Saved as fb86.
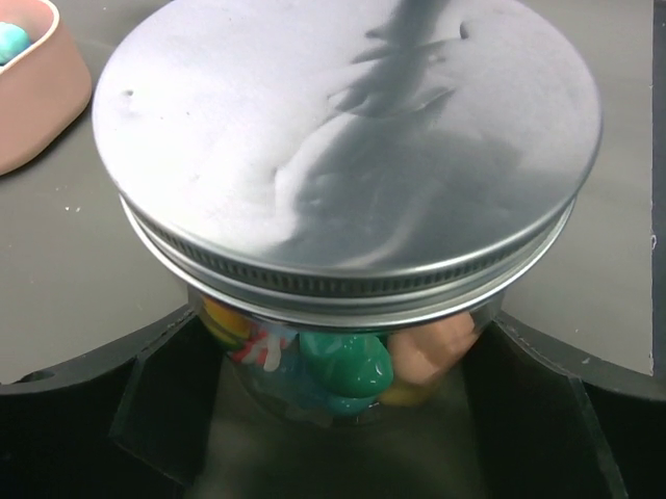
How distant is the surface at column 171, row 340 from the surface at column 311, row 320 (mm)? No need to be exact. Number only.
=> 49
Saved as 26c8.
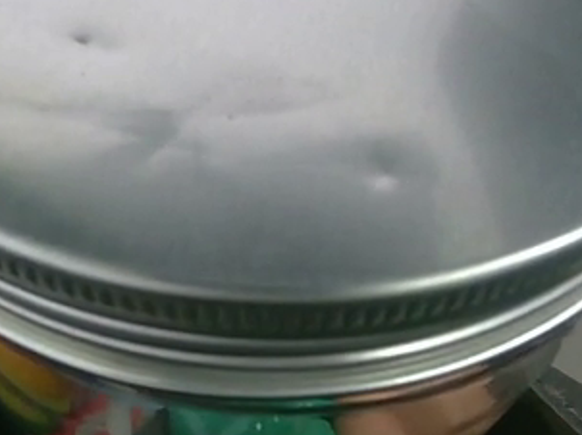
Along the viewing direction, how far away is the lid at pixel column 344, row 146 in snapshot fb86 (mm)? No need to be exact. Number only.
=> 65
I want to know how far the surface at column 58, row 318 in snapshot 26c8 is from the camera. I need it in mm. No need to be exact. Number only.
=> 60
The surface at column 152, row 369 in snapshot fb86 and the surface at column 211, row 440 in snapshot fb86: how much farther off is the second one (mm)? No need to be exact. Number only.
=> 32
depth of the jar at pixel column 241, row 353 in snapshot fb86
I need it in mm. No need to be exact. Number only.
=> 92
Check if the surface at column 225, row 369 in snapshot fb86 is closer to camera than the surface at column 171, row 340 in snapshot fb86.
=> no
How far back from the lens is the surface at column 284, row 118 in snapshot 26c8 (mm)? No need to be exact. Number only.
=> 60
